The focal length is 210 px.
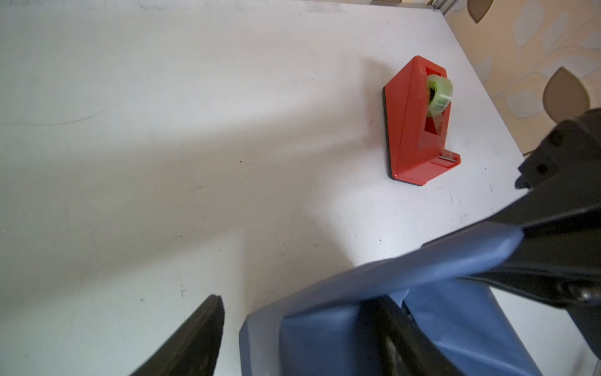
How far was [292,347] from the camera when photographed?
0.085 meters

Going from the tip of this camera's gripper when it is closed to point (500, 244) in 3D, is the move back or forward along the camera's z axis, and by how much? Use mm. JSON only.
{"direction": "back", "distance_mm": 23}

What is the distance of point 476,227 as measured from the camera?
81 mm

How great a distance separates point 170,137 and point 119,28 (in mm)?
127

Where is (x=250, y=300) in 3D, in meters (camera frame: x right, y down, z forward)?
(-0.046, 0.098, 0.194)

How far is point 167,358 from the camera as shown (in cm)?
6.0

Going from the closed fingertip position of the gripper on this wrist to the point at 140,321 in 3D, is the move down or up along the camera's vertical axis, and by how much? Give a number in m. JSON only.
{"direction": "down", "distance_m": 0.046}

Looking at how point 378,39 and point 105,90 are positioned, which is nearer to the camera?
point 105,90

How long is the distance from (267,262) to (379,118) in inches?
10.17

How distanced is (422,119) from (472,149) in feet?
0.690

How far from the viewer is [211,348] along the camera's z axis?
0.271 ft

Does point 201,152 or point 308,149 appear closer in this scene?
point 201,152

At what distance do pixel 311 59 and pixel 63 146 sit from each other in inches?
11.55

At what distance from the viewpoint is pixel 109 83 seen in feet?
0.667

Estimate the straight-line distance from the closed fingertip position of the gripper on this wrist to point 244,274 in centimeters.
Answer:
11.9

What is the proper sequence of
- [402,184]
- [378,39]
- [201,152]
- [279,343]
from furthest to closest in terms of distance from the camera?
[378,39] > [402,184] > [201,152] > [279,343]

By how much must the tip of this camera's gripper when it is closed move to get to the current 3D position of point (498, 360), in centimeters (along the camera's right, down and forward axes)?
(9.9, 2.9, 0.9)

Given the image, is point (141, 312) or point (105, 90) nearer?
point (141, 312)

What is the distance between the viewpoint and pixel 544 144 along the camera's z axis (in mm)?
121

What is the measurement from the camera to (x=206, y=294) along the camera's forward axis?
0.603ft

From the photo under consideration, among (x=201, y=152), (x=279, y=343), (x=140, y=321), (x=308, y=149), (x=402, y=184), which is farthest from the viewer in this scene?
(x=402, y=184)

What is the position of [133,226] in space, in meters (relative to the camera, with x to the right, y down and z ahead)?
(-0.142, 0.031, 0.178)

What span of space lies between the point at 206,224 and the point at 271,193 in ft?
0.235

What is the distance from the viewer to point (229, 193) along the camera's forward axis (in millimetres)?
215

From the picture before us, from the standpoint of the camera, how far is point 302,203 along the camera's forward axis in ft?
0.789

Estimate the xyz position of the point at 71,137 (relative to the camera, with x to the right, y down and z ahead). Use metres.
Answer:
(-0.197, -0.041, 0.180)

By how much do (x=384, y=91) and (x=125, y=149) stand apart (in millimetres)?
351
